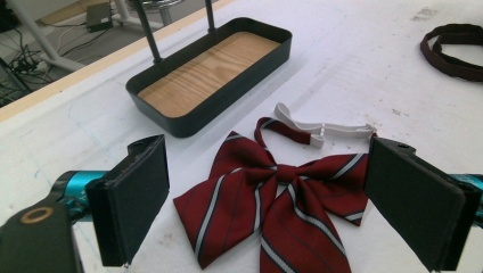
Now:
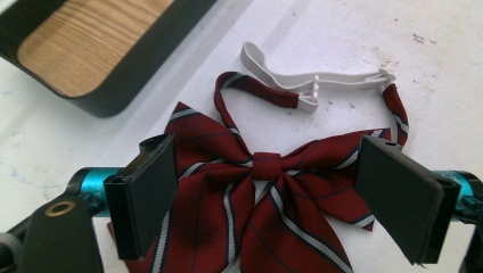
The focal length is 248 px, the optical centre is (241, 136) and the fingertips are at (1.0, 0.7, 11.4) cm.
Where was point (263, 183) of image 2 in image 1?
[283, 185]
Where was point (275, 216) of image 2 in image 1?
[290, 204]
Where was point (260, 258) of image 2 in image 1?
[277, 230]
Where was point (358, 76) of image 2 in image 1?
[352, 127]
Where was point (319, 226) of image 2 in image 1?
[321, 215]
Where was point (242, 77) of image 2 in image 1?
[274, 121]
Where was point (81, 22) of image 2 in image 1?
[176, 84]
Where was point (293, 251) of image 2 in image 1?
[301, 229]
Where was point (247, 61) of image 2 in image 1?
[278, 113]
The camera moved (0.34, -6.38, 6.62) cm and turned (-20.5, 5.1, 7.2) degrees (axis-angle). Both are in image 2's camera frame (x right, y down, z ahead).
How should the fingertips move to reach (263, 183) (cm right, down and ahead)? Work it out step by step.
Same point in image 1: (283, 185)
Lens distortion: small
Without the rotation = (283, 185) rotated by (20.5, -5.1, -7.2) degrees = (260, 91)
Shift in y = 91 - 183 = -92 px
Pixels from centre = 91 - 136 = -45 px
Depth = (focal length · move down - pixels from centre · move ahead) / shift = (248 · (-6.38) - (-45) · 6.62) / (-92) = (-1582.24 - (-297.9)) / (-92) = -1284.34 / (-92) = 14.0 cm
Right of the camera = (x - centre x) · depth / focal length = (263 - 241) · 14.0 / 248 = 1.2 cm
Down from the camera = (y - centre y) · depth / focal length = (183 - 136) · 14.0 / 248 = 2.7 cm
From the fingertips = (right, down, depth) - fingertips = (1.2, 2.7, 14.0) - (1.0, 0.7, 11.4) = (0.2, 2.0, 2.6) cm
Would closing now pinch that exact spot? no
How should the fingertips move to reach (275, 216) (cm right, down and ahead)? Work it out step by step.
Same point in image 1: (290, 204)
Lens distortion: small
Without the rotation = (290, 204) rotated by (20.5, -5.1, -7.2) degrees = (268, 108)
Shift in y = 108 - 216 = -108 px
Pixels from centre = 108 - 136 = -28 px
Depth = (focal length · move down - pixels from centre · move ahead) / shift = (248 · (-6.38) - (-28) · 6.62) / (-108) = (-1582.24 - (-185.36)) / (-108) = -1396.88 / (-108) = 12.9 cm
Right of the camera = (x - centre x) · depth / focal length = (275 - 241) · 12.9 / 248 = 1.8 cm
Down from the camera = (y - centre y) · depth / focal length = (216 - 136) · 12.9 / 248 = 4.2 cm
From the fingertips = (right, down, depth) - fingertips = (1.8, 4.2, 12.9) - (1.0, 0.7, 11.4) = (0.8, 3.5, 1.5) cm
Would closing now pinch that exact spot? no
